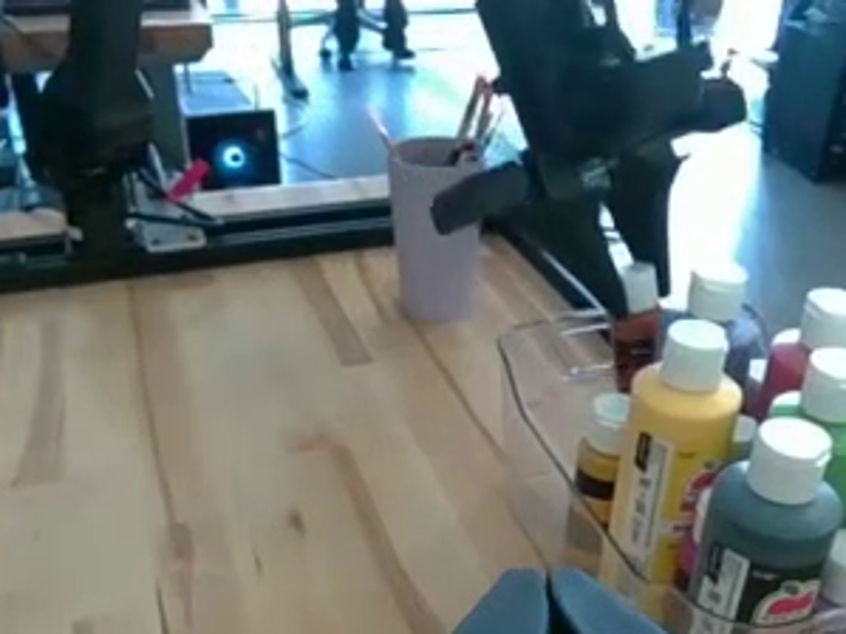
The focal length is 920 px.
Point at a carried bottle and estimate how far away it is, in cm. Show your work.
Location: (776, 510)
Edge pixels: (702, 533), (822, 569)
Size in the image = √((822 − 702)² + (569 − 533)²) = 125 px
Actual size ≈ 4.6 cm
Depth = focal length × actual size / size in the image = 920 × 4.6 / 125 = 33.9 cm
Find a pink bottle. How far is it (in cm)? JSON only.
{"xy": [833, 315], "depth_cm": 42.0}
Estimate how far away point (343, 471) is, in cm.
58.6
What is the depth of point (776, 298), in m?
2.666
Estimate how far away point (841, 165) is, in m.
3.387
